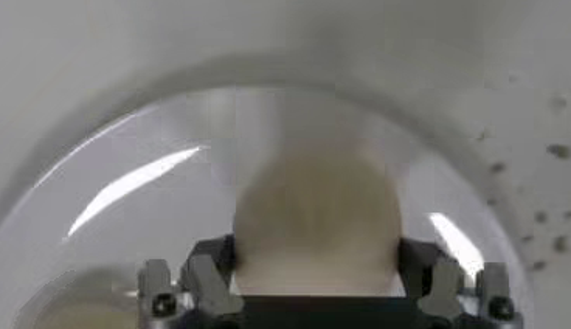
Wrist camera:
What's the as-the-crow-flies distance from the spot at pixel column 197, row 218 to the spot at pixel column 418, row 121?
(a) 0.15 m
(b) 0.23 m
(a)
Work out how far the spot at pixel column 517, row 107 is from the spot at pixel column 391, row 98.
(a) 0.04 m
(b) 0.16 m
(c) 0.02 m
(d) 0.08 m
(d)
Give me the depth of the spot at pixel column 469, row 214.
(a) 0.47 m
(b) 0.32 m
(b)
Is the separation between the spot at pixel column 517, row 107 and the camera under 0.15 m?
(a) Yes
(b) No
(b)
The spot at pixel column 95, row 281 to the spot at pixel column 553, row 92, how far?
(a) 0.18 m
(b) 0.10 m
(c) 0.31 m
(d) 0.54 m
(c)
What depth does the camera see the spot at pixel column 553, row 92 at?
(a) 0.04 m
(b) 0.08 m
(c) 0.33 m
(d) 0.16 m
(c)
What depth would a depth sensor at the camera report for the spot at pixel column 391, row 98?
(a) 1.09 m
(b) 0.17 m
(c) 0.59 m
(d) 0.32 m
(d)
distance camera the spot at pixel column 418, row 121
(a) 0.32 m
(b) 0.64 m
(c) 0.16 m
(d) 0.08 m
(a)
